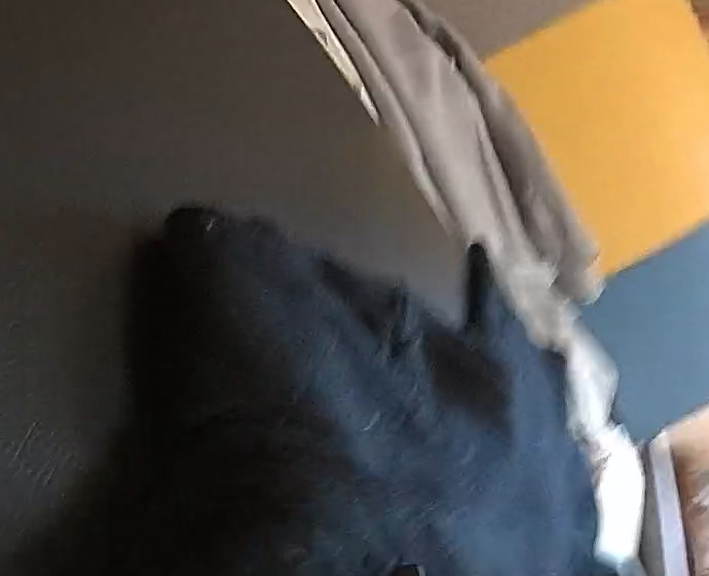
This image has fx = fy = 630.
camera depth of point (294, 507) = 11.3cm
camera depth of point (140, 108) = 18.7cm
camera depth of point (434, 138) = 65.7cm
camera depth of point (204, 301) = 14.6cm
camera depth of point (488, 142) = 74.5cm
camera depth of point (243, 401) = 13.4cm
